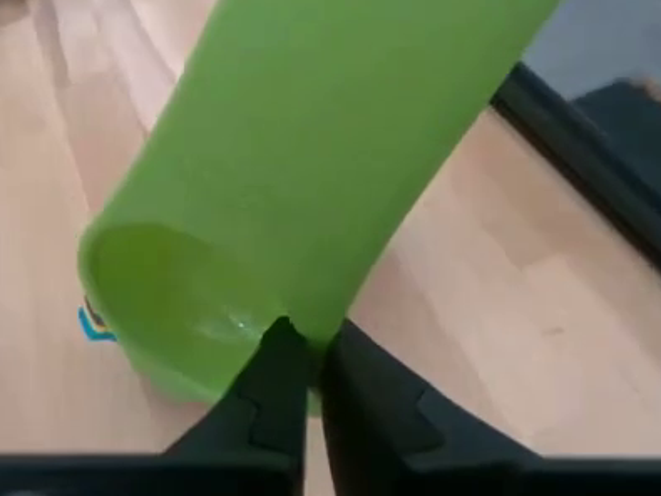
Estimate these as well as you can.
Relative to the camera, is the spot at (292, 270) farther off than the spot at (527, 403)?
No
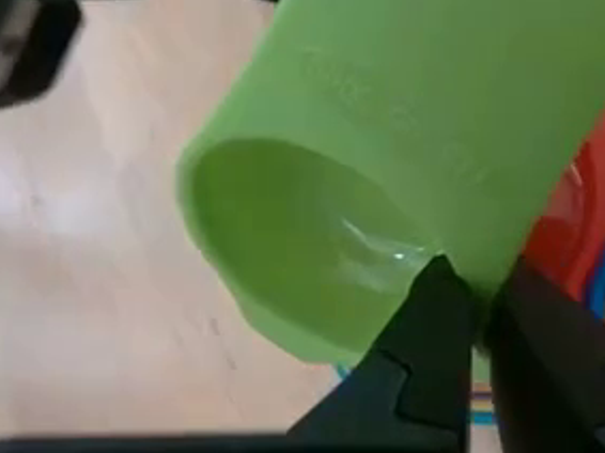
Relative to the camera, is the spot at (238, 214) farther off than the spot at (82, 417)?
No
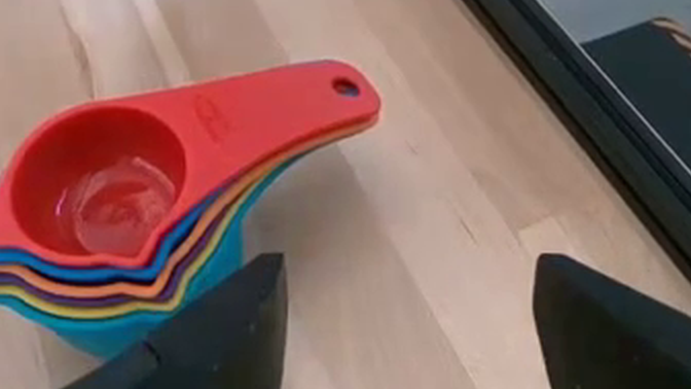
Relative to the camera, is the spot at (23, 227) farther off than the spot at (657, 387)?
Yes
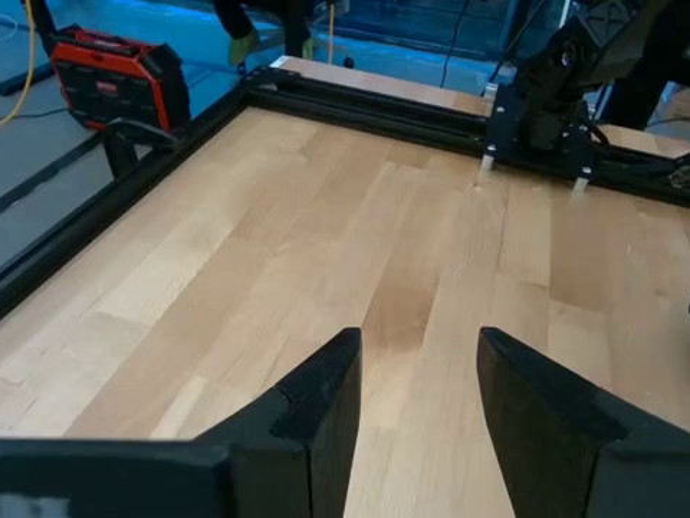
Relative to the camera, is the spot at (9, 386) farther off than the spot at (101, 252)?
No
